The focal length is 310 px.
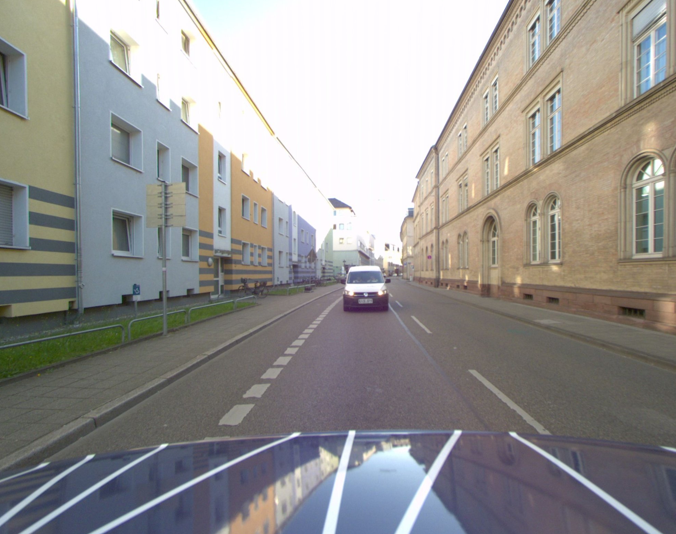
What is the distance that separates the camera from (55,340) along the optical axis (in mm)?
7134

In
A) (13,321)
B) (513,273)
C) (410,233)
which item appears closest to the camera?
(13,321)

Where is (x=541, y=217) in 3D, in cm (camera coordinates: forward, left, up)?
(1236, -828, 203)

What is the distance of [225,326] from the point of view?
30.4ft

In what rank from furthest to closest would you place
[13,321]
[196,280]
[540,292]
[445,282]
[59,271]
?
[445,282] → [196,280] → [540,292] → [59,271] → [13,321]

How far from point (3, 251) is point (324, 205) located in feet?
131

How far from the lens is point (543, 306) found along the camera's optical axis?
12.0 meters

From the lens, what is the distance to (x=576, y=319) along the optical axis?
31.9 feet

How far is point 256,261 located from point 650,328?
1920 centimetres

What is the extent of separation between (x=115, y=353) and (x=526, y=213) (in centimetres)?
1520

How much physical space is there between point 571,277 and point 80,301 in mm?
14798

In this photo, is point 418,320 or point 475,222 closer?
point 418,320

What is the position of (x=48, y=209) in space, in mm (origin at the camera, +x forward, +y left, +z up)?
(7548, 6609, 1304)

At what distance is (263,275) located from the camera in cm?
2206

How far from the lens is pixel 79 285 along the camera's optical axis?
27.0 feet

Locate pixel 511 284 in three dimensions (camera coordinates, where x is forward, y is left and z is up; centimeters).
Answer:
(1501, -858, -86)

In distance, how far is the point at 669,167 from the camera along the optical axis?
698 centimetres

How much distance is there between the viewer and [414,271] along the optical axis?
171ft

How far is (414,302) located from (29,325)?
1439cm

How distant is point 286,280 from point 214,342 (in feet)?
65.8

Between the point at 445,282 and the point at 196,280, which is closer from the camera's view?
the point at 196,280

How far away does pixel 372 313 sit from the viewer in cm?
1200

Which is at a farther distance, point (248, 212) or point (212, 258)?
point (248, 212)
